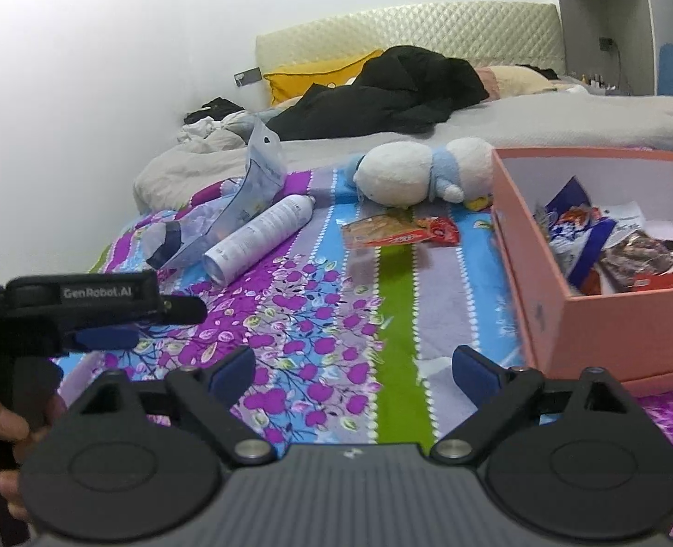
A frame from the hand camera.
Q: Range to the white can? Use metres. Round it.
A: Roughly 0.51 meters.
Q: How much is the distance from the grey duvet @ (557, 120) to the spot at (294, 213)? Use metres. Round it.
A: Somewhere around 0.64 meters.
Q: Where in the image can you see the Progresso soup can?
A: I don't see the Progresso soup can anywhere in the frame.
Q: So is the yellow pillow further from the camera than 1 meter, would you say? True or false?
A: true
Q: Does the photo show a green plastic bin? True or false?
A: false
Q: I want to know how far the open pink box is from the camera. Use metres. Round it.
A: Looks like 0.16 meters.
